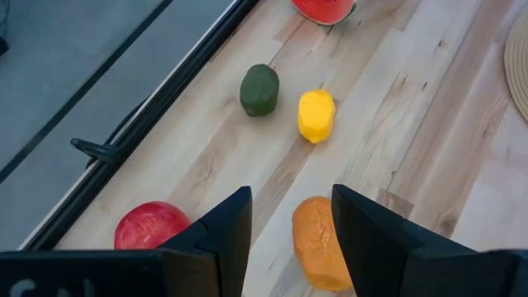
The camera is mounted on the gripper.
Q: Turning the picture 90 degrees anticlockwise into portrait, which half would hold the red apple, the bottom or top?
A: bottom
Q: If the camera swivels sideways, in which direction, left or right, does the red apple get centred before it is lost?
A: left
Q: A scan reads the image's pixels row by row starting from the bottom. Which does it reach first, the orange oblong fruit at (316,244) or the avocado?
A: the orange oblong fruit
